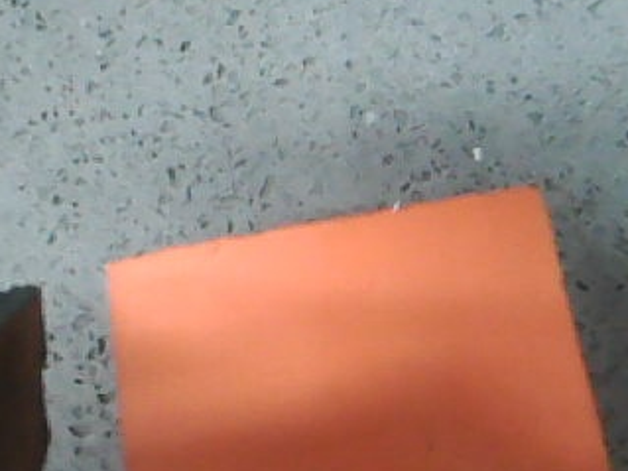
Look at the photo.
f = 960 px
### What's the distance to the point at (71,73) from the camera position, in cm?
roughly 20.3 cm

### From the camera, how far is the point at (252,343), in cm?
roughly 12.4 cm

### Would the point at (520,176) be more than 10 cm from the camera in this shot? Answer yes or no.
yes

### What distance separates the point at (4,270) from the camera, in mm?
roughly 192 mm

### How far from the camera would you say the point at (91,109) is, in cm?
roughly 20.1 cm

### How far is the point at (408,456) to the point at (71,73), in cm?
roughly 12.1 cm

